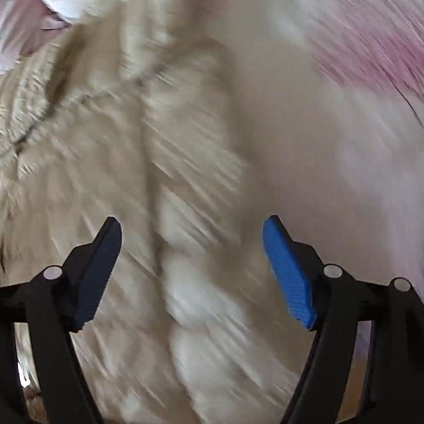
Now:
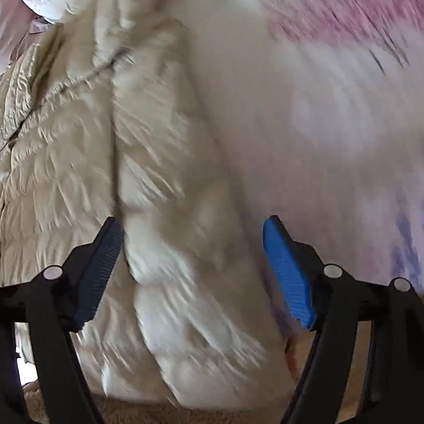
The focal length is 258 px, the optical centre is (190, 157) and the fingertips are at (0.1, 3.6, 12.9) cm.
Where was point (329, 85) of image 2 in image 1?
[373, 135]
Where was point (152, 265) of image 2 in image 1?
[199, 308]
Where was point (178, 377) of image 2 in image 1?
[215, 411]
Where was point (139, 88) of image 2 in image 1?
[179, 113]
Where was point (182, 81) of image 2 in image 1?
[231, 115]
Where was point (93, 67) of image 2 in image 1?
[120, 79]
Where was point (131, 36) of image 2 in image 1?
[167, 52]
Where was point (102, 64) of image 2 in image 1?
[131, 78]
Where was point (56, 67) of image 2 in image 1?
[76, 72]
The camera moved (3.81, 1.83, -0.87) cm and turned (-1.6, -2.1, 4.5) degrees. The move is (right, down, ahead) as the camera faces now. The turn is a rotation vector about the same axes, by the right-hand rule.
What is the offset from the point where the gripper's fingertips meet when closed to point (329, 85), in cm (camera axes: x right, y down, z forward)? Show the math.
Same point in image 1: (373, 135)
Lens distortion: too large to triangulate
Depth ≈ 14.6 cm
Right of the camera ≈ 9.1 cm
Down from the camera ≈ -4.7 cm
Offset = (right, down, depth) - fingertips = (9.1, -4.7, 14.6) - (0.1, 3.6, 12.9) = (9.0, -8.3, 1.7) cm
Between the fingers? no
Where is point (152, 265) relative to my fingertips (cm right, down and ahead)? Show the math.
Same point in image 1: (199, 308)
Lens distortion: large, but it mostly cancels out here
Without the rotation = (199, 308) rotated by (1.6, 2.1, -4.5) degrees = (220, 297)
Shift in x = 220 - 152 = 68 px
Pixels from centre = 220 - 190 = 30 px
Depth = (focal length × move right - pixels from centre × move ahead) / shift = (258 × 3.81 - 30 × (-0.87)) / 68 = (982.98 - (-26.1)) / 68 = 1009.08 / 68 = 14.8 cm
Right of the camera ≈ -2.3 cm
Down from the camera ≈ 6.7 cm
Offset = (right, down, depth) - fingertips = (-2.3, 6.7, 14.8) - (0.1, 3.6, 12.9) = (-2.4, 3.1, 1.9) cm
Between the fingers? no
